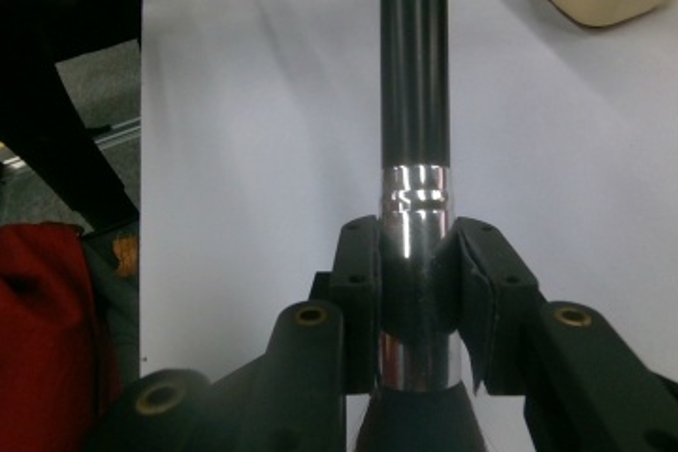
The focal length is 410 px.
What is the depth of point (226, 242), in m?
0.22
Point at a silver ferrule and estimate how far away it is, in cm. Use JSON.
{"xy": [420, 343], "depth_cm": 8.7}
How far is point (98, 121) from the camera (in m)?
1.31
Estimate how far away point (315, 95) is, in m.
0.27
